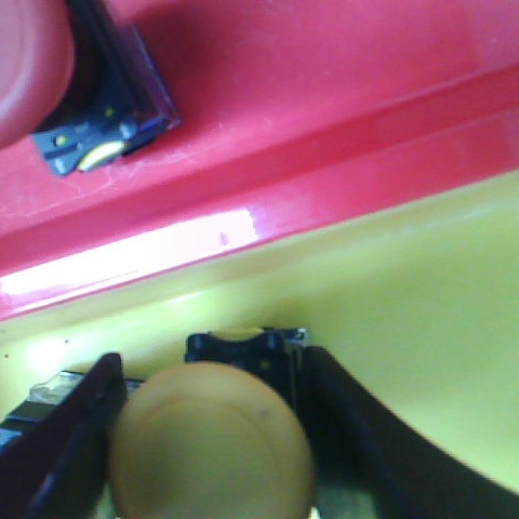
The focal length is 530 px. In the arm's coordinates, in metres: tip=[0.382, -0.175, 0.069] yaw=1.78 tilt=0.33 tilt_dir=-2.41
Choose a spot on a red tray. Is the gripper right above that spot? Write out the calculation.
Red tray: at (328, 112)
Where the gripper would land: (222, 393)
Offset right in the image ~ 0.025 m
Offset up in the image ~ 0.066 m
Image right, in the arm's axes = (cos(yaw), sin(yaw)) = (cos(1.78), sin(1.78)) = (-0.208, 0.978)
Image up, in the arm's axes = (-sin(yaw), cos(yaw)) = (-0.978, -0.208)
Move = offset right * image right + offset up * image up = 0.025 * (-0.208, 0.978) + 0.066 * (-0.978, -0.208) = (-0.070, 0.011) m
Goal = tip + move = (0.382, -0.175) + (-0.070, 0.011) = (0.312, -0.164) m
Distance to move = sqrt((-0.070)**2 + 0.011**2) = 0.071 m
Lined up (within 0.02 m)? 0.071 >= 0.02, so no
